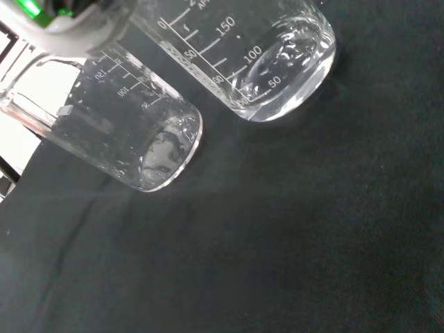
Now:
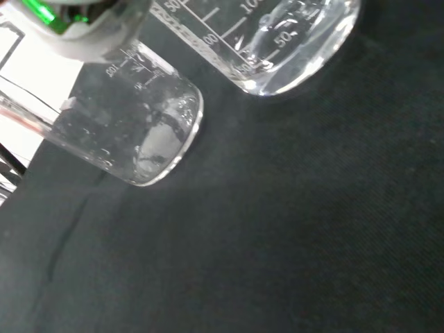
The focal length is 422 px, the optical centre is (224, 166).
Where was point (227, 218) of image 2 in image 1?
[224, 220]
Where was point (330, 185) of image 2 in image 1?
[307, 195]
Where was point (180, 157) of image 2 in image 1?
[182, 168]
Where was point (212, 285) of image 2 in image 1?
[213, 271]
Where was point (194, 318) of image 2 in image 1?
[198, 297]
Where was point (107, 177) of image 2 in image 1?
[111, 184]
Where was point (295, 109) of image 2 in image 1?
[281, 135]
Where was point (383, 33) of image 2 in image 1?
[351, 80]
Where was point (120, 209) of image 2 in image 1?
[126, 211]
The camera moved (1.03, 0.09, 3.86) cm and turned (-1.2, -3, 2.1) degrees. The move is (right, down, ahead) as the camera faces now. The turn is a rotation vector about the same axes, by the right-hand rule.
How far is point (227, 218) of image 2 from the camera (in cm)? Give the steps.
Same point in image 1: (224, 220)
Lens distortion: small
With the camera's turn undone = (224, 220) rotated by (1.2, 3, -2.1) degrees = (248, 211)
Shift in x = 248 − 227 = 21 px
Pixels from centre = 248 − 224 = 24 px
Depth = (focal length × move right − pixels from centre × move ahead) / shift = (422 × 1.03 − 24 × 3.86) / 21 = (434.66 − 92.64) / 21 = 342.02 / 21 = 16.3 cm
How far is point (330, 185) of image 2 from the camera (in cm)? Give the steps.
Same point in image 1: (307, 195)
Lens distortion: small
With the camera's turn undone = (307, 195) rotated by (1.2, 3, -2.1) degrees = (331, 183)
Shift in y = 183 − 185 = -2 px, too small to triangulate
Estimated depth ≈ 12.6 cm
